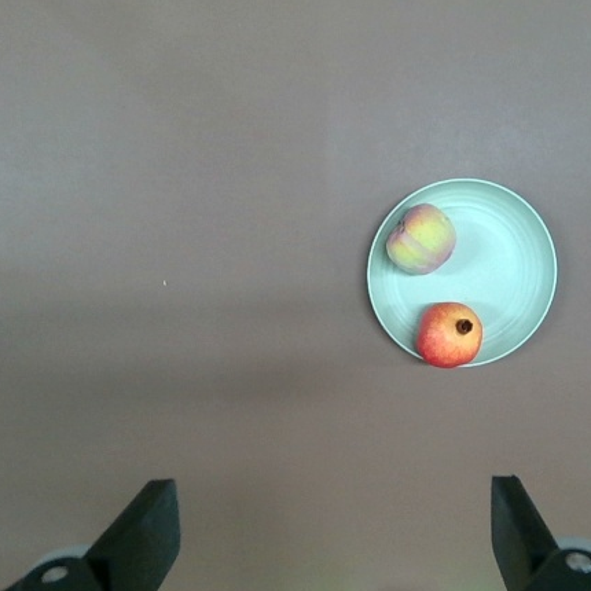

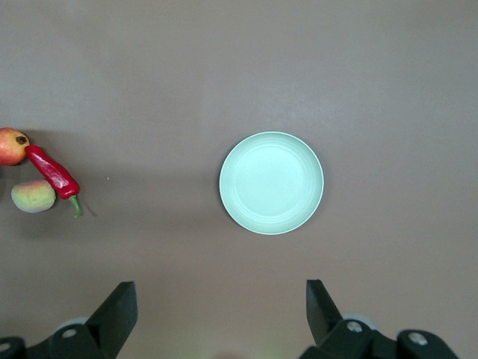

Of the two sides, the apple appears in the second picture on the left.
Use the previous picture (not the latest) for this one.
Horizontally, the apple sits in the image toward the right.
